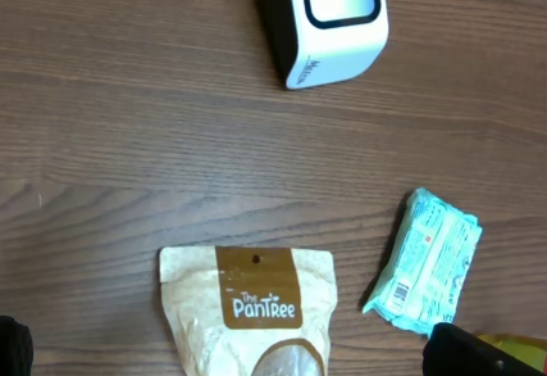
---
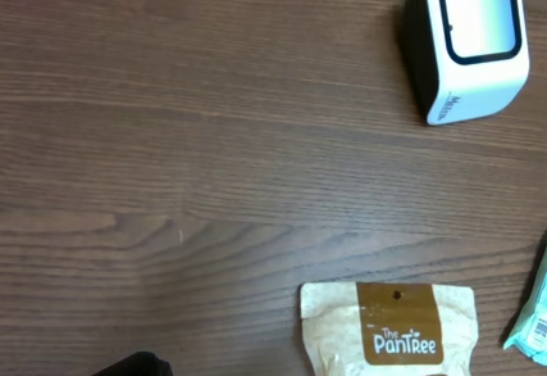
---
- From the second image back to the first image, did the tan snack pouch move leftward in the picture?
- yes
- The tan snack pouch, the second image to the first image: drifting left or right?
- left
